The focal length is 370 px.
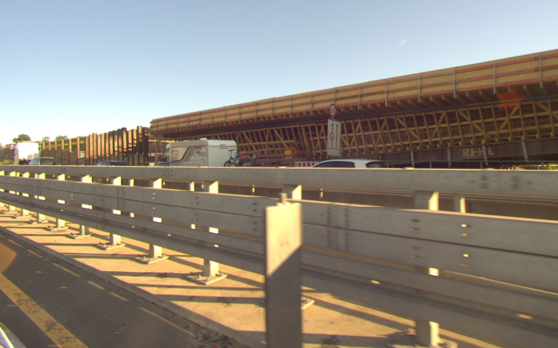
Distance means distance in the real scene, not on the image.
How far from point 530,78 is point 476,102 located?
3.04 meters

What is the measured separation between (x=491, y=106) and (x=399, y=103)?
4711 millimetres

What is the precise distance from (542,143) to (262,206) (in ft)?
49.6

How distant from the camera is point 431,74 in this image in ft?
59.7

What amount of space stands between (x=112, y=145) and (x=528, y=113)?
41691 millimetres

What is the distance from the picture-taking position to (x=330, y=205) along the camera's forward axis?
9383mm

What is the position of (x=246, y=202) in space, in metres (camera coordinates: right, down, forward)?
(-0.96, 0.83, 11.37)

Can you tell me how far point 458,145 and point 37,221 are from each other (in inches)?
755

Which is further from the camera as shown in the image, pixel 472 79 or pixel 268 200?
pixel 472 79

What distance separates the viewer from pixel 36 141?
5039cm

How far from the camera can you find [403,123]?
21746 millimetres

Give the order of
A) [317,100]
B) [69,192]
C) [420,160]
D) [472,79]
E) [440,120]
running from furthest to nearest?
[317,100], [440,120], [420,160], [472,79], [69,192]

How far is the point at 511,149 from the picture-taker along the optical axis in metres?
18.2

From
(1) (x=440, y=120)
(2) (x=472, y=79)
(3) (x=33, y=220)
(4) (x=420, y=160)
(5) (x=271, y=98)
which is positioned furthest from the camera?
(5) (x=271, y=98)

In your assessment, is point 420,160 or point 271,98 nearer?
point 420,160

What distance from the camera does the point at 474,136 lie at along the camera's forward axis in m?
19.3

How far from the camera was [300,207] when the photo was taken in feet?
32.6

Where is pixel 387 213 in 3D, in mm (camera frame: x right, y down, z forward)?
(2442, 865, 8312)

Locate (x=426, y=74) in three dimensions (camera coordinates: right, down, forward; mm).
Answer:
(7538, -4933, 18352)

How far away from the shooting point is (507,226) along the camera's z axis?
662cm

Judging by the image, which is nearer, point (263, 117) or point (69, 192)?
point (69, 192)

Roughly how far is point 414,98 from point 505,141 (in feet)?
16.7

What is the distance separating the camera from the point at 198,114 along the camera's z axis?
106ft
